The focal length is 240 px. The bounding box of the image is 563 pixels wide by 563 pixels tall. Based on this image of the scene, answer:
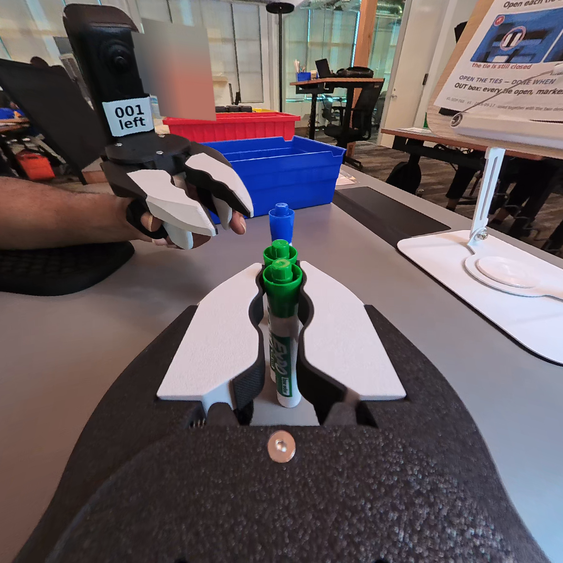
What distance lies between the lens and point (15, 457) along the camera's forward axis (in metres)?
0.152

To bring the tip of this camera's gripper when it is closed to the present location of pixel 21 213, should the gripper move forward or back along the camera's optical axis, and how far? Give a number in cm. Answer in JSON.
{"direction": "forward", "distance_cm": 15.2}

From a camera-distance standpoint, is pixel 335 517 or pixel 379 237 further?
pixel 379 237

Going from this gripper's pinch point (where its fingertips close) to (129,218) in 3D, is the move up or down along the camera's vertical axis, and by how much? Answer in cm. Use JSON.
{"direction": "up", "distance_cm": 4.5}

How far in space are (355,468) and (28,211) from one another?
43.3 cm

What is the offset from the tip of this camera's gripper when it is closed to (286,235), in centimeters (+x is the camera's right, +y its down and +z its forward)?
(0.4, -2.5, 2.8)

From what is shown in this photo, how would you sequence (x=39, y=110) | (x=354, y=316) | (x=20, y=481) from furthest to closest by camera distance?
1. (x=39, y=110)
2. (x=20, y=481)
3. (x=354, y=316)

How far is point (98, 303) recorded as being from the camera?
0.873 ft

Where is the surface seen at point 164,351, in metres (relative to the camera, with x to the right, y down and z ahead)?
(-0.037, 0.022, 0.076)

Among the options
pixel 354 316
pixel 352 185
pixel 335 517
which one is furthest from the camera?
pixel 352 185

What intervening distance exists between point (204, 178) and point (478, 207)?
13.54 inches

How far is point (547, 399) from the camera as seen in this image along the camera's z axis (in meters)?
0.178

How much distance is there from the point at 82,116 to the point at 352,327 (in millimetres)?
1426

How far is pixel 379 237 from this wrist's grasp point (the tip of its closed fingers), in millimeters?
292

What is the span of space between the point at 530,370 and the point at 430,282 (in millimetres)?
120

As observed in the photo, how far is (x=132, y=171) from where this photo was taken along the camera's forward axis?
0.629 ft

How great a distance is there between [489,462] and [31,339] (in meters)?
0.335

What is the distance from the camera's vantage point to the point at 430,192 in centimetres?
284.7

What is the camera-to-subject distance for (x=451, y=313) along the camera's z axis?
0.817 feet

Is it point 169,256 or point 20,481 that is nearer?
point 20,481

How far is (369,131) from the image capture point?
10.532 ft

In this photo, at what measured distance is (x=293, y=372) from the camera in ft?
0.487

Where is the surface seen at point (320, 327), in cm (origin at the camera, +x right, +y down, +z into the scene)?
(1.4, 1.6, 8.5)

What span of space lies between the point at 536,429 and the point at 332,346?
19.7 cm

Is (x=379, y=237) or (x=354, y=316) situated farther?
(x=379, y=237)

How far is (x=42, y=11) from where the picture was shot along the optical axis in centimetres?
433.6

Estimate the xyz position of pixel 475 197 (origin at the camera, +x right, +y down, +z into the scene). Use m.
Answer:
(2.120, -0.923, 2.586)
